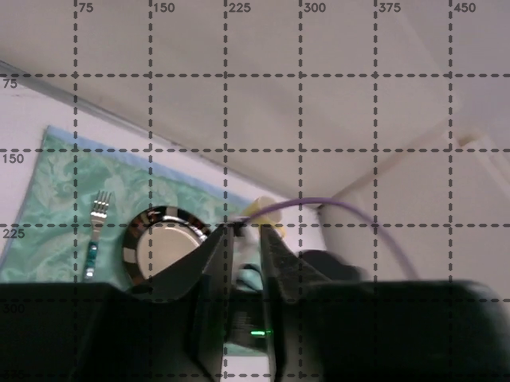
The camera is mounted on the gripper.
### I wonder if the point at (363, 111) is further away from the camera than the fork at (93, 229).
Yes.

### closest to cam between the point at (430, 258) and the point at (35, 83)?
The point at (35, 83).

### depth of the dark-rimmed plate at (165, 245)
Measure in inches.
24.1 inches.

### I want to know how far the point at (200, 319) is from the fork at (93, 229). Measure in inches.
21.2 inches.

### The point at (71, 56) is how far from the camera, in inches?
23.5 inches.

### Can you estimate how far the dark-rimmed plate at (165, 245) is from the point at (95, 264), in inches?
5.4 inches.

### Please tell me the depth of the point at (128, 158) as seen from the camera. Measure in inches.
26.2 inches.

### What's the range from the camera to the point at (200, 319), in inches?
2.8 inches.

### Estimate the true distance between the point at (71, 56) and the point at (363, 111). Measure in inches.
26.8 inches.

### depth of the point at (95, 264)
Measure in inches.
20.0 inches.

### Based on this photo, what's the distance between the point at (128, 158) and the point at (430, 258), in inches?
32.0 inches.

